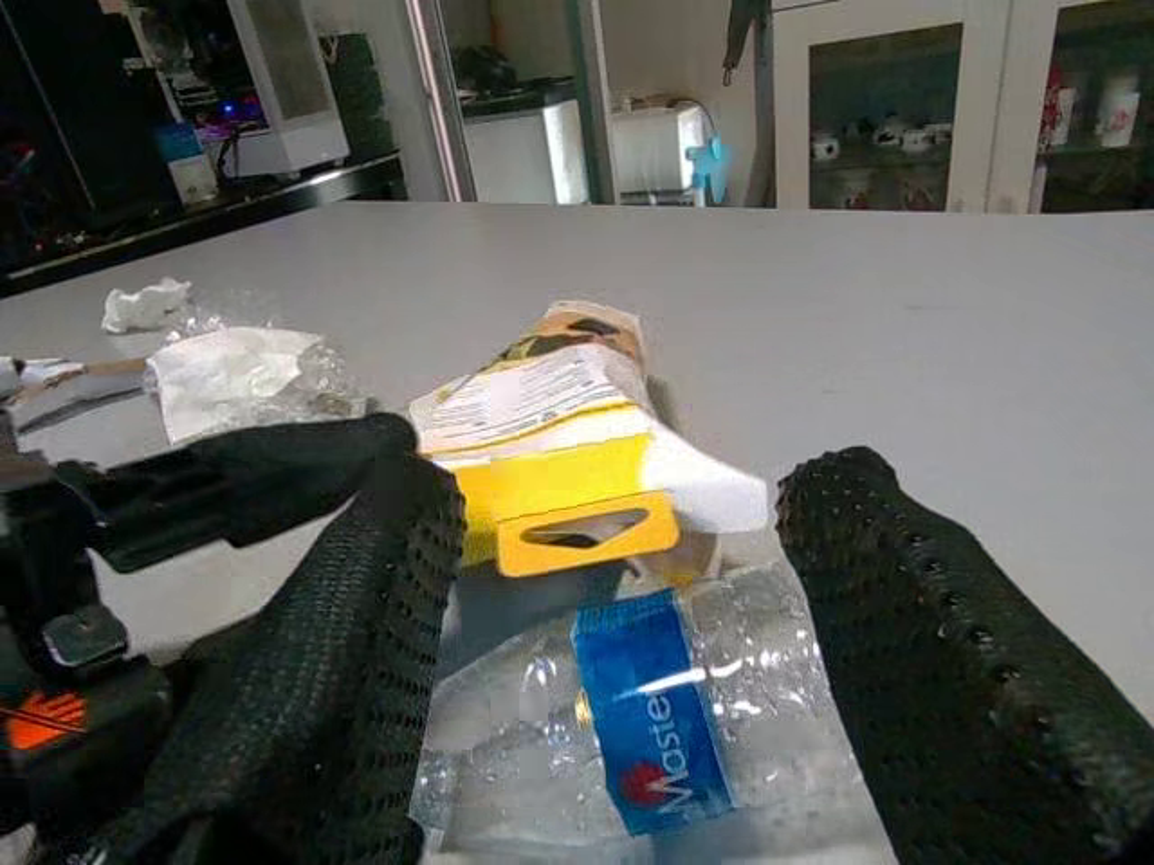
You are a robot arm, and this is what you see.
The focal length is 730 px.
Question: how wide would u say the blue label at (662, 770) is
[1] 22 mm
[2] 42 mm
[3] 82 mm
[4] 158 mm
Answer: 1

